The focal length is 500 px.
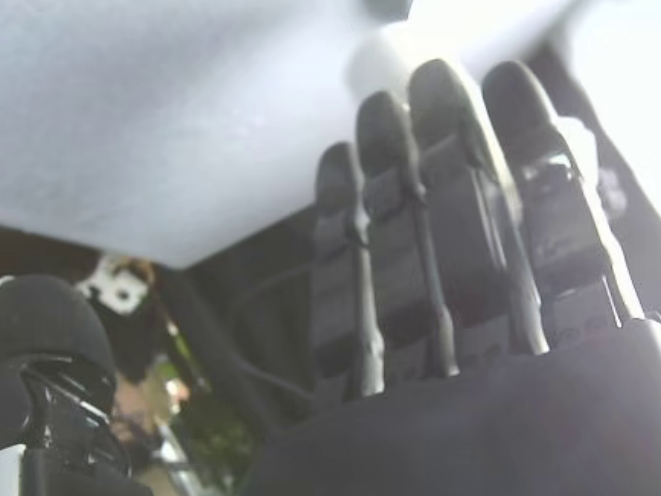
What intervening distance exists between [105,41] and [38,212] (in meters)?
0.208

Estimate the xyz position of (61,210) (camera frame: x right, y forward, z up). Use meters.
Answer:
(-0.230, 0.474, 0.030)

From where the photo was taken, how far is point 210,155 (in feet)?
1.665

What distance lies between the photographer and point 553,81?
0.670 meters

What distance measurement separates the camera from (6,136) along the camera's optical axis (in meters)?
0.348

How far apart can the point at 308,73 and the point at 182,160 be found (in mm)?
141

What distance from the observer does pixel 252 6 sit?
343 millimetres

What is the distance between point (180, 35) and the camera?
1.104ft

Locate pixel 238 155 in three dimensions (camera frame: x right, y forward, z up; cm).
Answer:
(-9.1, 53.6, 9.1)

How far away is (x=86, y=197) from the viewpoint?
47.1 cm

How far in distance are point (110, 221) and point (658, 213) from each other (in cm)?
66.2

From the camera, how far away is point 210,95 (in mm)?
412

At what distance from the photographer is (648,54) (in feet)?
1.836

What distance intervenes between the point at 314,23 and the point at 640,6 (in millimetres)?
392

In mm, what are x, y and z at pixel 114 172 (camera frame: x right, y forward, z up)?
(-177, 454, 61)

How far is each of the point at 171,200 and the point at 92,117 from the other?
0.626 feet

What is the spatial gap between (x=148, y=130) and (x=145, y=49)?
0.309 ft

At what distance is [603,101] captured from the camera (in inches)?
24.73
